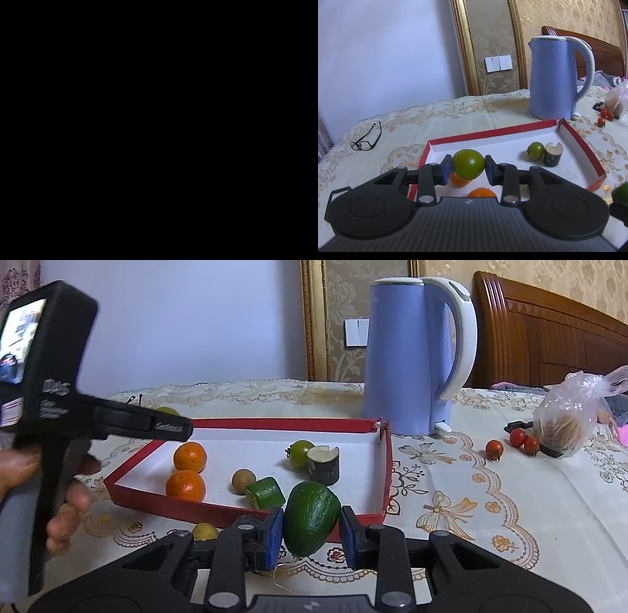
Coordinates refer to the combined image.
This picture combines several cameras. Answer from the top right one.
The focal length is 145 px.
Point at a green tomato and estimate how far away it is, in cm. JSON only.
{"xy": [468, 164], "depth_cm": 12.7}
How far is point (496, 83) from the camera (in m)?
0.86
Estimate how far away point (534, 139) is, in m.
0.30
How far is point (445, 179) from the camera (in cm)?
9.6
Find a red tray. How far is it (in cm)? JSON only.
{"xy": [585, 143], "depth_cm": 20.7}
